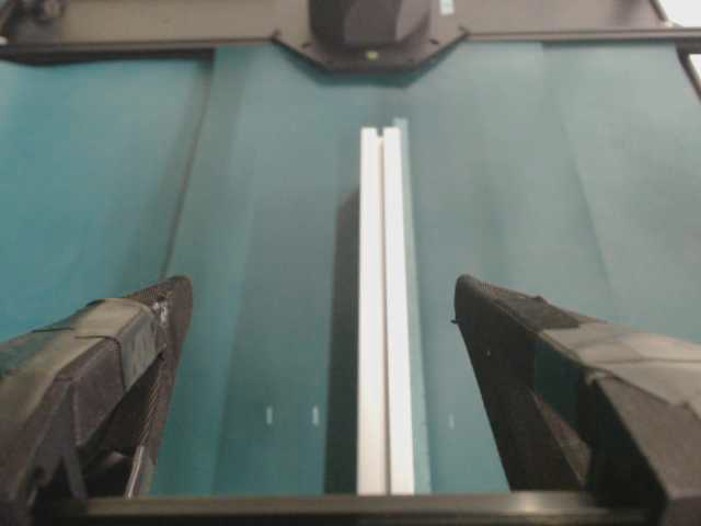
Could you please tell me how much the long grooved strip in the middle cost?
I'm sorry, but I can't tell from the photo what the strip cost.
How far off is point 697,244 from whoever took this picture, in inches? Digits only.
19.0
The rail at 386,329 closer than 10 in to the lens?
No
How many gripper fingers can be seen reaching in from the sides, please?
Two gripper fingers.
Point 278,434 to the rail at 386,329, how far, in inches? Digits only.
3.5
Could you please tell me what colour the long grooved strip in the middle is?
The long grooved strip is white.
